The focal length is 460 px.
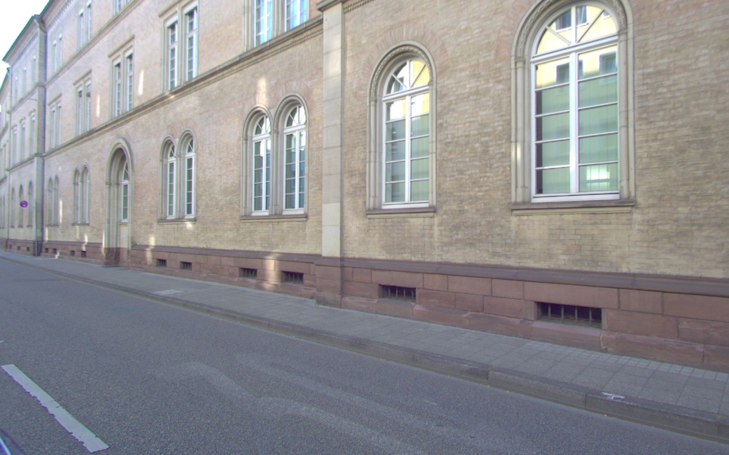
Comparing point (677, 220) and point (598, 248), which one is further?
point (598, 248)

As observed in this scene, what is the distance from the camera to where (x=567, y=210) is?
5.95 metres

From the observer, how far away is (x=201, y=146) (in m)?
13.6

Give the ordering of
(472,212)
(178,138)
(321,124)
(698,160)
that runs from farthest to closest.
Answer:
(178,138) > (321,124) > (472,212) > (698,160)

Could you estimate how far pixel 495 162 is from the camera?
6.66 m

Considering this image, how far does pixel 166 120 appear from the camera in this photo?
1540 centimetres

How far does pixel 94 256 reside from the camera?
66.7ft

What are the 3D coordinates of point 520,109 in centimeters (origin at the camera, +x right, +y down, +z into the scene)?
(220, -161, 639)

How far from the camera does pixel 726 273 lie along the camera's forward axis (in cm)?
483

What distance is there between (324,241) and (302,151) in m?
2.83

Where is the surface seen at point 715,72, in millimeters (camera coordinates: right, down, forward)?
(3790, -1622, 4894)

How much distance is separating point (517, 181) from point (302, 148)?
233 inches

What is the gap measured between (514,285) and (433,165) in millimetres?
2775

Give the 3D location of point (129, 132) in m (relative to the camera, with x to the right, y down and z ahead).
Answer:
(-9.21, -3.62, 17.87)

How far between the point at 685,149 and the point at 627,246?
47.8 inches

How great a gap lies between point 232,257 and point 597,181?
8.98 metres

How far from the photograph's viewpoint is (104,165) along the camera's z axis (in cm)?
1981

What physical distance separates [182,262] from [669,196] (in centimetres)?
1293

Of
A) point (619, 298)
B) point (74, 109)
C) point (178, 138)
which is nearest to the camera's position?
point (619, 298)

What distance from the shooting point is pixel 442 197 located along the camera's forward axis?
727cm

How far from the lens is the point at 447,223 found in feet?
23.7

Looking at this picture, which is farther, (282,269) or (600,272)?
(282,269)

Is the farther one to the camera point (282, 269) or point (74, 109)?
point (74, 109)
